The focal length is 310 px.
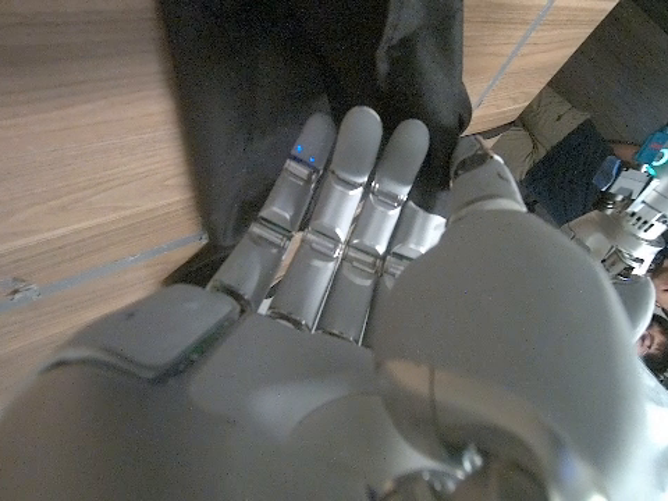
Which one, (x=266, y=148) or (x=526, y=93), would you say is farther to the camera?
(x=526, y=93)

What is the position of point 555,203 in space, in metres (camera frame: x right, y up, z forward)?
(1.037, 0.199, 1.383)

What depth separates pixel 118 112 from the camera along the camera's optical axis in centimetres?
22.1

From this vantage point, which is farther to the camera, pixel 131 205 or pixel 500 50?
pixel 500 50

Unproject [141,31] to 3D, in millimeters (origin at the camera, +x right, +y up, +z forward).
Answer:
(-111, 117, 192)

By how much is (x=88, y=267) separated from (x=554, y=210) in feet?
5.501

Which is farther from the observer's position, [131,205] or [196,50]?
[131,205]

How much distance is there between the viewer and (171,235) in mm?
355

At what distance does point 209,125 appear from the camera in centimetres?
25.4

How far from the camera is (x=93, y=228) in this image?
0.948 feet

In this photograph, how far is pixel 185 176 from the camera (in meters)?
0.296

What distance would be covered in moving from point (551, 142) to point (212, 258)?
1588 mm

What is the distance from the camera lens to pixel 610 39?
1.325 meters

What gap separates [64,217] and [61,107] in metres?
0.098

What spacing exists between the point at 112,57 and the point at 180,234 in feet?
0.632

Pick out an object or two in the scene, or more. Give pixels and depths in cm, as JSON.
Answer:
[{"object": "dark cloth", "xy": [279, 96], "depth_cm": 27.0}]

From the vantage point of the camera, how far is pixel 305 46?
0.244 m

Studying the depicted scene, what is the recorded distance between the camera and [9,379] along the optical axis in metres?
0.406
